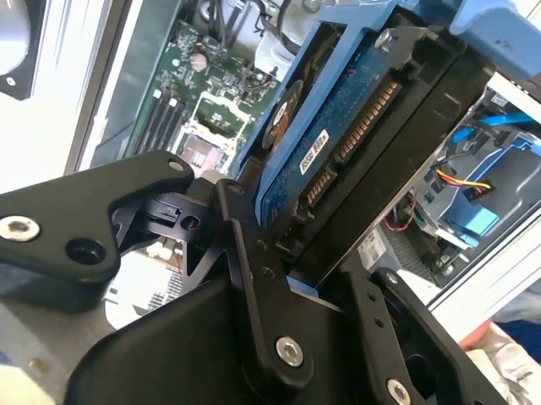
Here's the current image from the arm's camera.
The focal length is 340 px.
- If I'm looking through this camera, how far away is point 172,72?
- I'd say 41.3 centimetres.
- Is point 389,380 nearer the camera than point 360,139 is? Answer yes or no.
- Yes.
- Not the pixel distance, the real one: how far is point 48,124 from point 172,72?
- Somewhere around 20.8 centimetres.
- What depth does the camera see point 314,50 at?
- It's 15.5 centimetres away.
